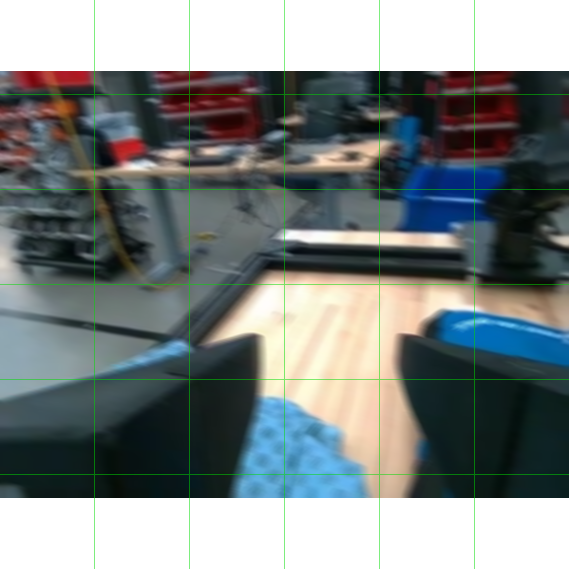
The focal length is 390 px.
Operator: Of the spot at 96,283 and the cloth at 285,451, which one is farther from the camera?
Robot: The spot at 96,283
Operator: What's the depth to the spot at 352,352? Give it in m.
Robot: ~0.42 m
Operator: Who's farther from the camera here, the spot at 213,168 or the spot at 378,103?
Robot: The spot at 378,103
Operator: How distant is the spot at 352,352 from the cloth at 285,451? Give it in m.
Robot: ~0.17 m
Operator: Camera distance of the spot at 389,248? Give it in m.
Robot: ~0.62 m
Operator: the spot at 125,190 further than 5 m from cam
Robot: No
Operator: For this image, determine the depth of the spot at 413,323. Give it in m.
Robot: ~0.46 m
